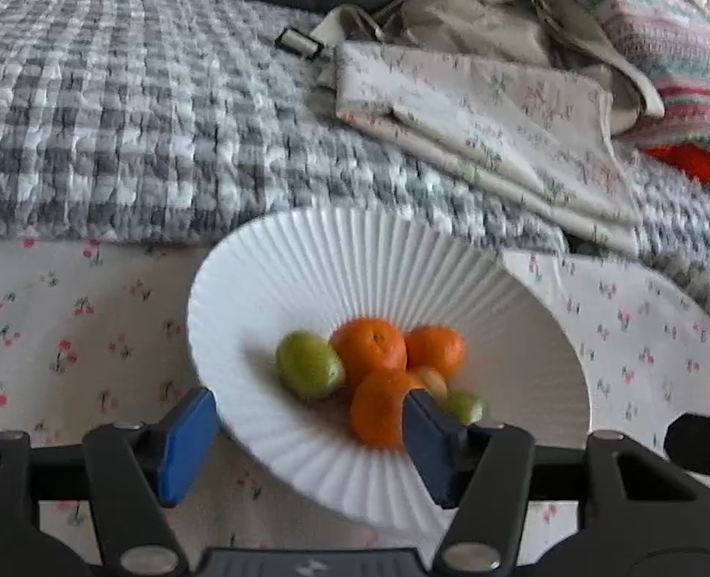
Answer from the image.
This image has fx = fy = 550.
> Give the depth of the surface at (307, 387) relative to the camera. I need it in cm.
24
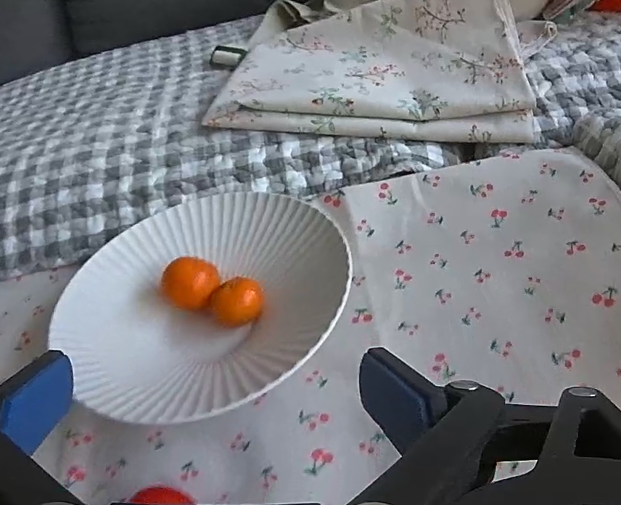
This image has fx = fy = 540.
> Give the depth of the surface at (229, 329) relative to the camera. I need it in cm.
37
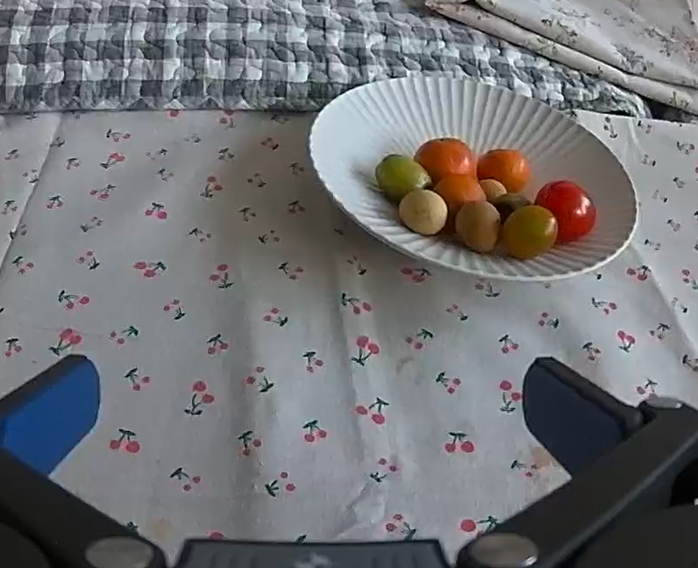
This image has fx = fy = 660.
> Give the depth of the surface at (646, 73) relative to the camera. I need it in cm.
53
